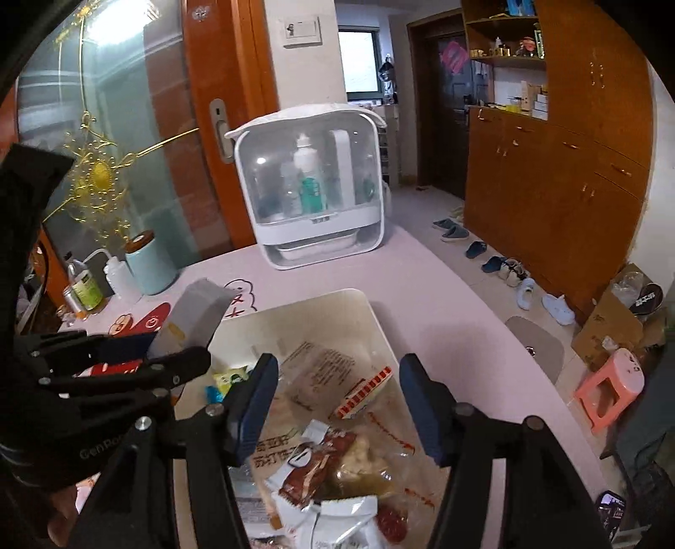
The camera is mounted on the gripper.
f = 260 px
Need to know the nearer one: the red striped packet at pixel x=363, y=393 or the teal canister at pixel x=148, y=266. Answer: the red striped packet
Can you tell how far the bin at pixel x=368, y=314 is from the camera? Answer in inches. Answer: 11.7 inches
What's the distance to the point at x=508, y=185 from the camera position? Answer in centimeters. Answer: 138.9 centimeters
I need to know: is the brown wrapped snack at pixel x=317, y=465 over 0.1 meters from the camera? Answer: yes
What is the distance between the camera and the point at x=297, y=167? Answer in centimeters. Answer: 42.8 centimeters
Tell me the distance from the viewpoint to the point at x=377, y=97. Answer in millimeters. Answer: 2531 millimeters
